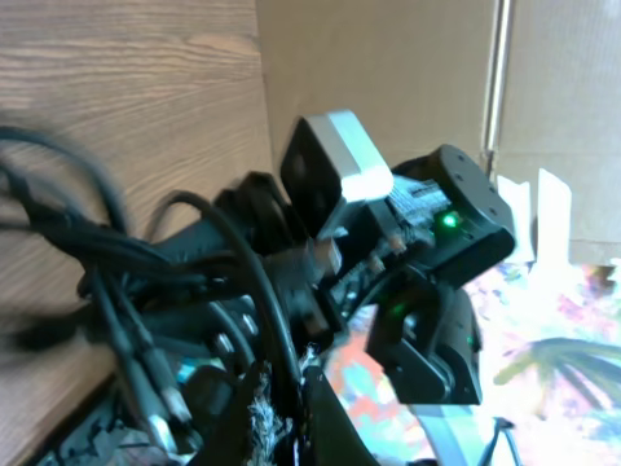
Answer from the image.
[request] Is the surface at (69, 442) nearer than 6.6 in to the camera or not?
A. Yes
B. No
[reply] B
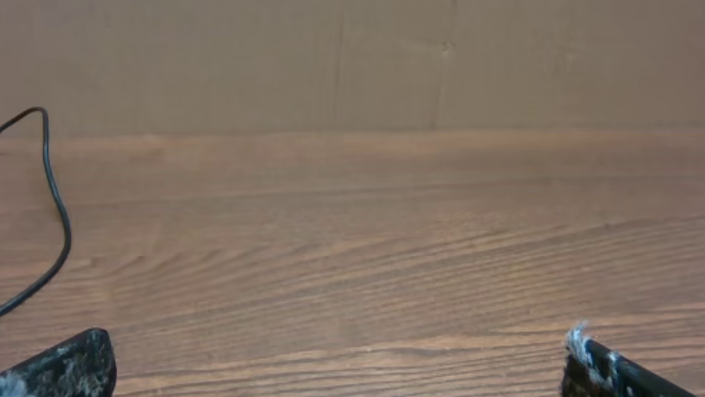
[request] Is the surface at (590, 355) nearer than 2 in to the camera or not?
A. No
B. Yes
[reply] A
